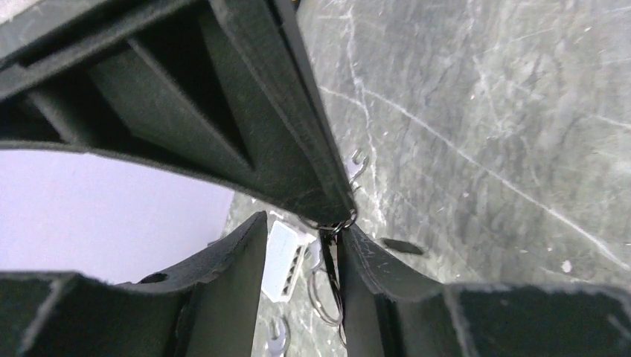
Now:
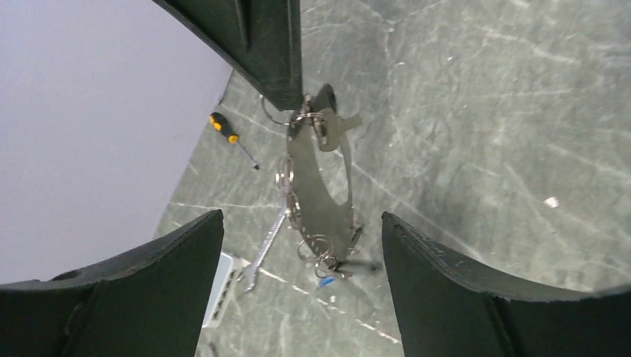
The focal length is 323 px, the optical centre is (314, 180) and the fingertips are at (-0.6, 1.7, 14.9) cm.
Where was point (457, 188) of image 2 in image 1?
[571, 151]
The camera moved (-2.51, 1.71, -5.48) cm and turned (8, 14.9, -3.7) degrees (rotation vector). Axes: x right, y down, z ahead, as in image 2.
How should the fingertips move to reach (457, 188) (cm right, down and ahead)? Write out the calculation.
Same point in image 1: (571, 151)
Lens distortion: small
Corrected for the turn = (571, 151) rotated by (-8, -14.9, 3.7) degrees = (455, 209)
Parallax in y = 209 - 188 = 21 px
Pixels from centre = 209 - 180 = 29 px
Depth = (focal length * move down - pixels from centre * move ahead) / parallax = (323 * 1.71 - 29 * (-5.48)) / 21 = (552.33 - (-158.92)) / 21 = 711.25 / 21 = 33.9 cm
Right of the camera: about 15.2 cm
Down from the camera: about 0.8 cm
From the fingertips = (right, down, depth) - fingertips = (15.2, 0.8, 33.9) - (-0.6, 1.7, 14.9) = (15.8, -0.9, 19.0) cm
Between the fingers? no
